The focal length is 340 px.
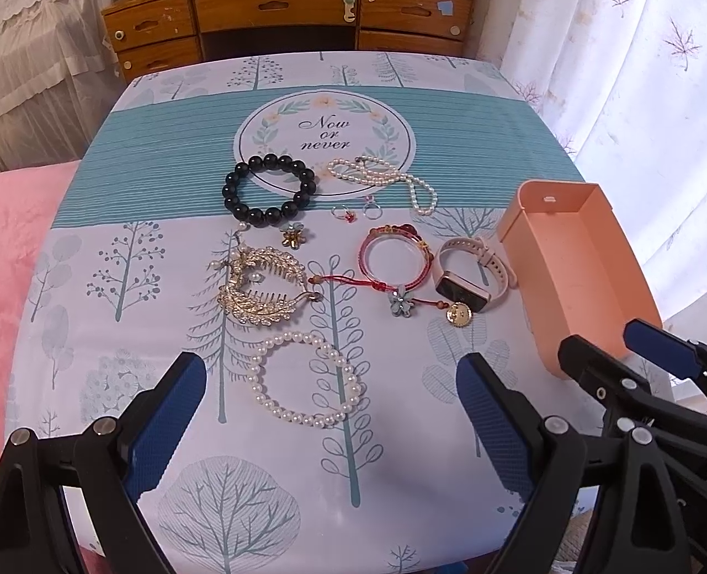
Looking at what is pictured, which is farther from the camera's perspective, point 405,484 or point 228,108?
point 228,108

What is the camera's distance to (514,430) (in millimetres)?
76

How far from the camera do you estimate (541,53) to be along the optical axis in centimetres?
52.2

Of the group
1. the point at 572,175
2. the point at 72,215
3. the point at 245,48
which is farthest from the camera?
the point at 245,48

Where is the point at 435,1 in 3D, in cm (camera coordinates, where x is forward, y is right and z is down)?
(70.6, 25.8, -81.8)

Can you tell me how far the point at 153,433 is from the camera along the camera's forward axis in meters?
0.072

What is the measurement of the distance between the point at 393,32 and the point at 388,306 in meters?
0.956

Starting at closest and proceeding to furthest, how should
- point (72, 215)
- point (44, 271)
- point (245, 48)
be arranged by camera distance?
point (44, 271) < point (72, 215) < point (245, 48)

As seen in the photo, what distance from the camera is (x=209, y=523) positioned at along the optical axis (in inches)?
6.98

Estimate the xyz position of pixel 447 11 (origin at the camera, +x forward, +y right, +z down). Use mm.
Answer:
(729, 298, -804)

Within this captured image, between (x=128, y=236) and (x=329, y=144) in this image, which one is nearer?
(x=128, y=236)

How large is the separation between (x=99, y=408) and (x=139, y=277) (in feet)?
0.403

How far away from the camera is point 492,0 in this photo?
2.015 ft

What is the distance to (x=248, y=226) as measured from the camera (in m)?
0.290

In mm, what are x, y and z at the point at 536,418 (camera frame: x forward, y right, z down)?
(79, 50, 37)

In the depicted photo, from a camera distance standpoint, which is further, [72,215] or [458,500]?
[72,215]

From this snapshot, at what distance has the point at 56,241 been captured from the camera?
0.267 meters

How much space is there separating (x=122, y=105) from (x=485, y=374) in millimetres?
585

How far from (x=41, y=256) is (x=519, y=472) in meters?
0.437

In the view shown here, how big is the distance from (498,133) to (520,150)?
0.039m

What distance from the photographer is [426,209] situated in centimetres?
31.3

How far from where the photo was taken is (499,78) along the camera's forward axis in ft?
1.562

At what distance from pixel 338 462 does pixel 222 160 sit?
31.3 cm
